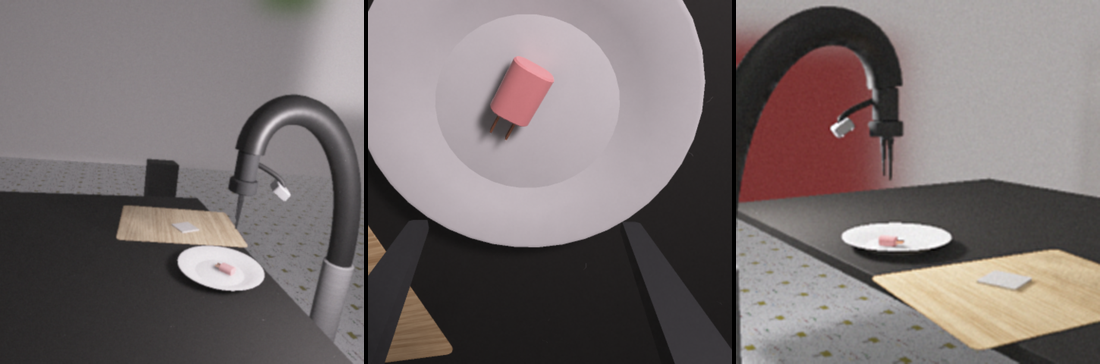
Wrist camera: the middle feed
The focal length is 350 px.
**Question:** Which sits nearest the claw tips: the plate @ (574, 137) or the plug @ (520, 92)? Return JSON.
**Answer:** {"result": "plug"}

